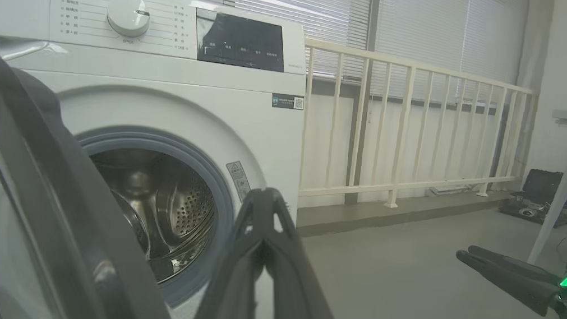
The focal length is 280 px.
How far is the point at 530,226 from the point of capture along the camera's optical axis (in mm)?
1671

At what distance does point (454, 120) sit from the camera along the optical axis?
5.646ft

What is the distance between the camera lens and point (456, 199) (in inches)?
72.00

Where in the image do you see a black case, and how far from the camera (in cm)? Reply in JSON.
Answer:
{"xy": [540, 191], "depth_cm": 190.7}

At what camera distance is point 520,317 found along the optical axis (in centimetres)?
94.9

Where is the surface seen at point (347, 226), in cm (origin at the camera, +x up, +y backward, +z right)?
(-36.6, -155.9, 34.7)

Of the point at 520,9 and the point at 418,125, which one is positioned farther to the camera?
the point at 520,9

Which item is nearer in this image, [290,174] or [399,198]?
[290,174]

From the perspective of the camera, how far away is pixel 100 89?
36.6 cm

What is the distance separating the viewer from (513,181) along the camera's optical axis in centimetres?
209.7

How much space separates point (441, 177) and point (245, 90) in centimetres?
171.4

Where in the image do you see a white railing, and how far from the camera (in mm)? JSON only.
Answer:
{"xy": [405, 119], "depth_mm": 1566}

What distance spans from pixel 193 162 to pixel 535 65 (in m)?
2.73

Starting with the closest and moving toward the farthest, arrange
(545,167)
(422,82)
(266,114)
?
(266,114) < (422,82) < (545,167)

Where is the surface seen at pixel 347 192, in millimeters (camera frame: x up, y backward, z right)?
(-181, -1583, 355)

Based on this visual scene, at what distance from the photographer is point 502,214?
1847mm

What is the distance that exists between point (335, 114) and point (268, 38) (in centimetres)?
106.9

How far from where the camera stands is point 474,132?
1.81m

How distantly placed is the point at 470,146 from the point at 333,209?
3.236ft
